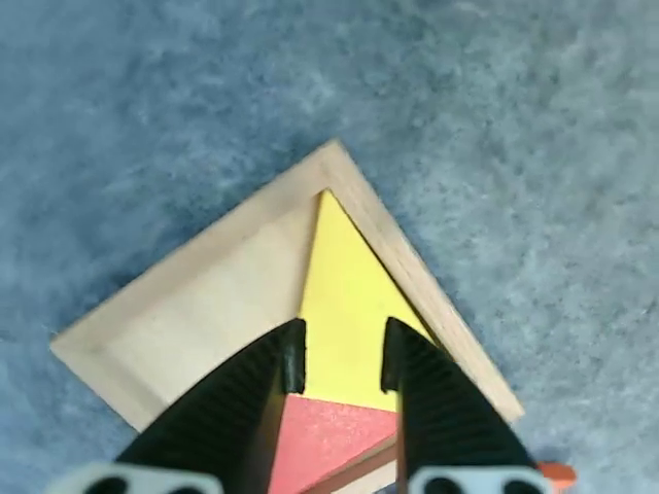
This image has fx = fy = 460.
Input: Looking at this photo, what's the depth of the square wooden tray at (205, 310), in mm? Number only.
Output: 157
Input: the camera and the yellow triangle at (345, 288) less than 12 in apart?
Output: yes
